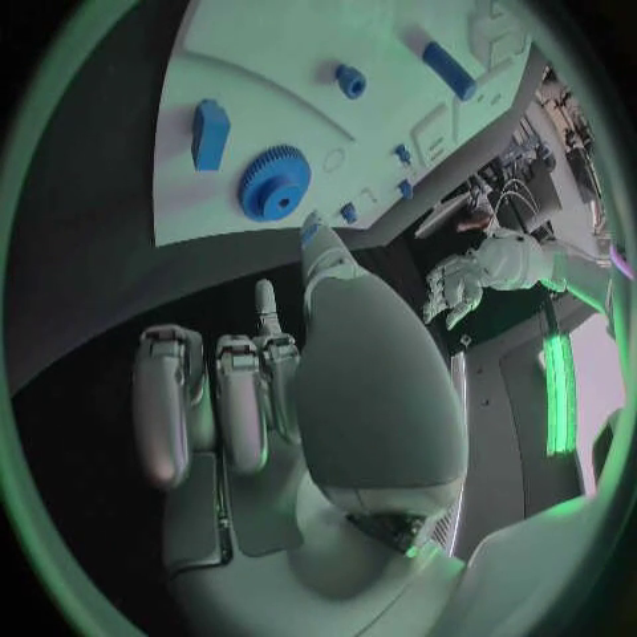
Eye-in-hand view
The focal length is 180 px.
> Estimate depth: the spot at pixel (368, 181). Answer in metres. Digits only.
0.206
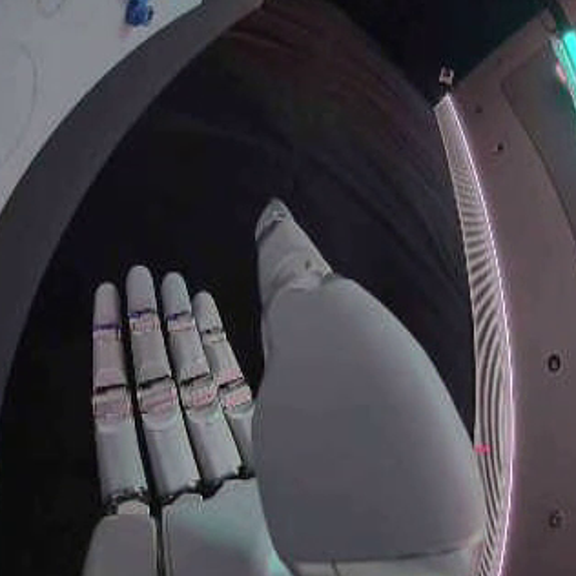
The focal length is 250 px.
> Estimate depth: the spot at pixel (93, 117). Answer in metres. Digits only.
0.182
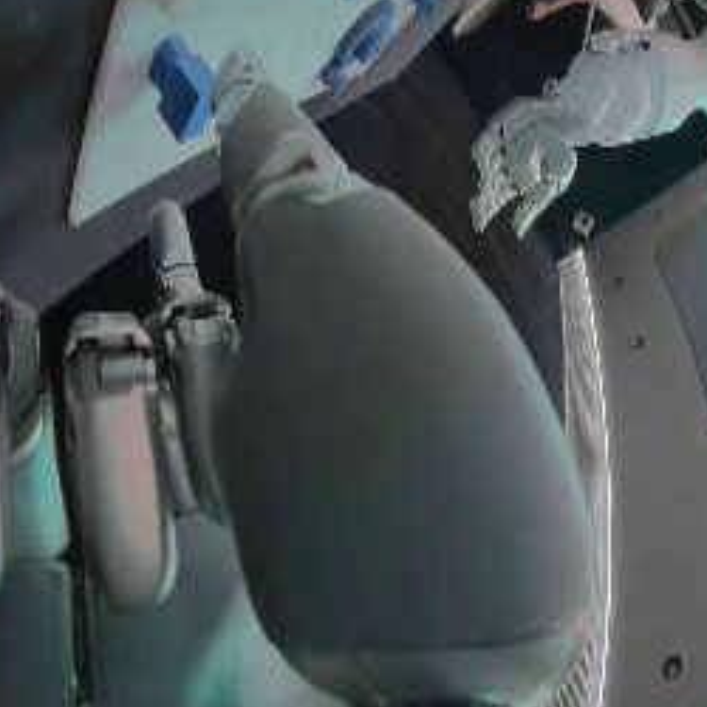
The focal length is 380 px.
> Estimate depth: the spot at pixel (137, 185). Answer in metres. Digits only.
0.176
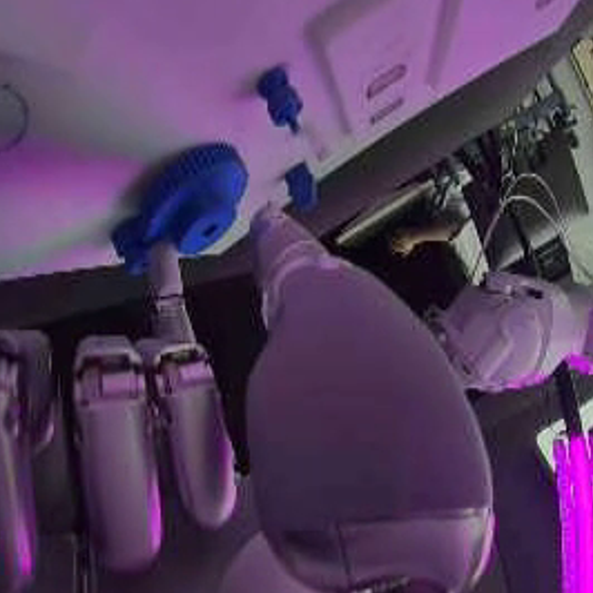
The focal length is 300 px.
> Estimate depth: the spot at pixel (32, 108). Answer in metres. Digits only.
0.055
